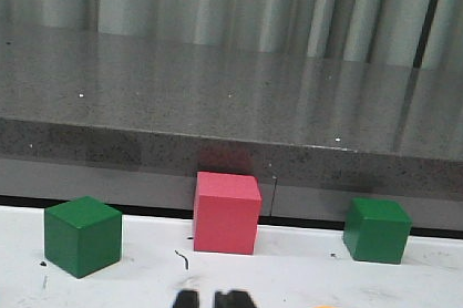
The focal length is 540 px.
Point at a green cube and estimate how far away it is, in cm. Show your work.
Location: (81, 227)
Endpoints: (83, 197), (83, 276)
Span in the image = 276 - 197 = 79 px
Physical span ≈ 7.1 cm
Distance = focal length × physical span / span in the image = 540 × 7.1 / 79 = 48.5 cm
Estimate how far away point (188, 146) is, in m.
0.551
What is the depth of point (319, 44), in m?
1.147
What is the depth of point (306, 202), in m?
0.588
